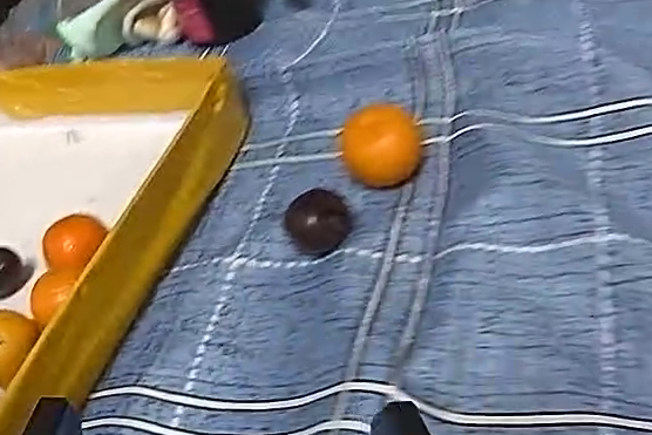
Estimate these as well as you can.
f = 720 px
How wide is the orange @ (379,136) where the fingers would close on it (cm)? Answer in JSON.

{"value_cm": 3.5}

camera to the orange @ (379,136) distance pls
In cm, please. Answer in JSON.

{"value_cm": 29.8}

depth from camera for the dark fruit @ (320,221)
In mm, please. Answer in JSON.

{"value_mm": 288}

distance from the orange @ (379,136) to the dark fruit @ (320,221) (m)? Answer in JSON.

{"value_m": 0.046}

